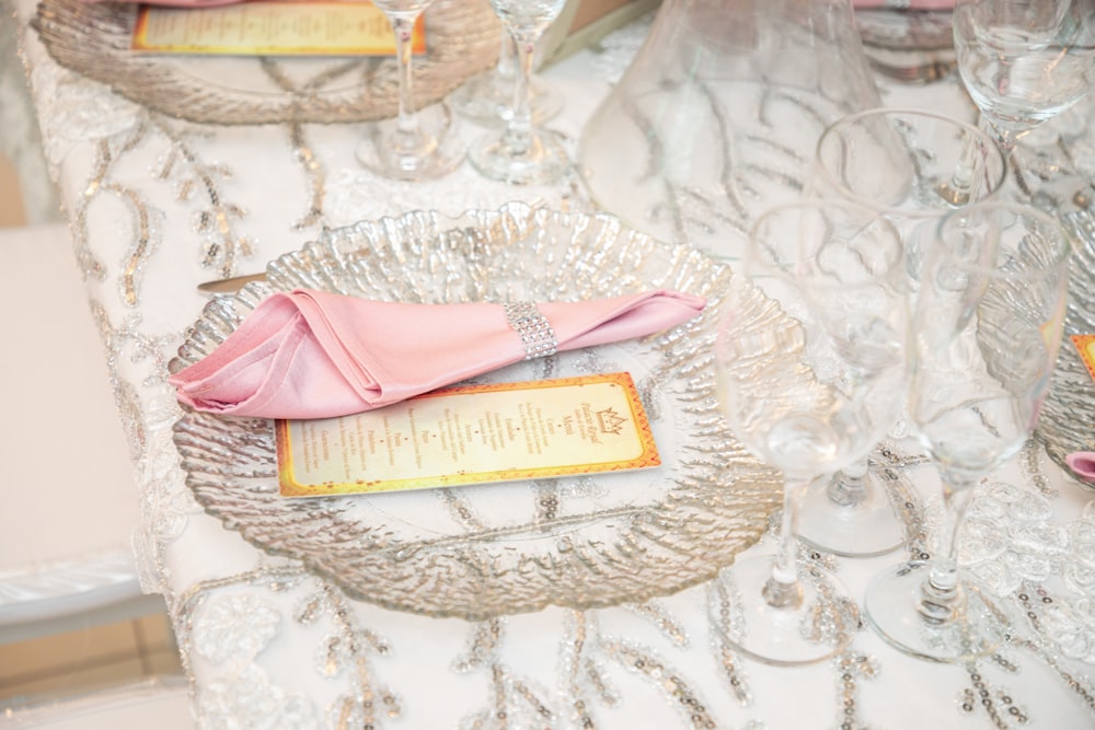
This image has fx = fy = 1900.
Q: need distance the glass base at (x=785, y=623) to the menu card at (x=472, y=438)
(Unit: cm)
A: 18.3 cm.
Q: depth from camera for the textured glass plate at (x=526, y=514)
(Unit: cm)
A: 93.3 cm.
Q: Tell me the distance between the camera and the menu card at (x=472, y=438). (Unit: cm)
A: 96.2 cm.
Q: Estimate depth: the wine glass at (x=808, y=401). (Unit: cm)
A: 87.3 cm.
